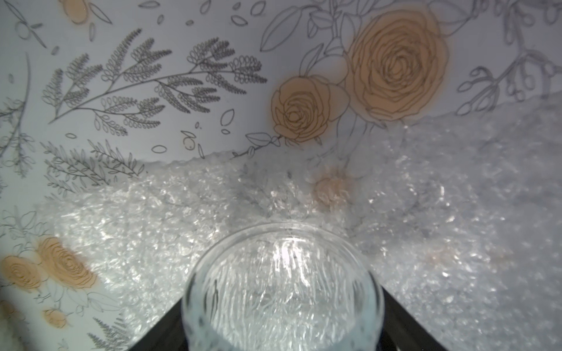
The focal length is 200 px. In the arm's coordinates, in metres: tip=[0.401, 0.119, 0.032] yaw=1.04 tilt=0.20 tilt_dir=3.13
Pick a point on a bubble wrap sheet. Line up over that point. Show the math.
Bubble wrap sheet: pixel (449, 213)
Spot straight below the gripper: (287, 265)
Gap right in the picture ≈ 0.079 m
Gap up in the picture ≈ 0.033 m
Picture right, in the arm's axes = (cos(yaw), sin(yaw)) = (cos(1.04), sin(1.04)) = (0.506, 0.862)
Picture up, in the arm's axes = (-sin(yaw), cos(yaw)) = (-0.862, 0.506)
Move = gap right · picture right + gap up · picture up = 0.079 · (0.506, 0.862) + 0.033 · (-0.862, 0.506) = (0.012, 0.085) m
Target = tip + move = (0.401, 0.119) + (0.012, 0.085) = (0.413, 0.204) m
Length of the move = √(0.012² + 0.085²) = 0.086 m
Lined up before the move (within 0.02 m)? 0.086 ≥ 0.02, so no
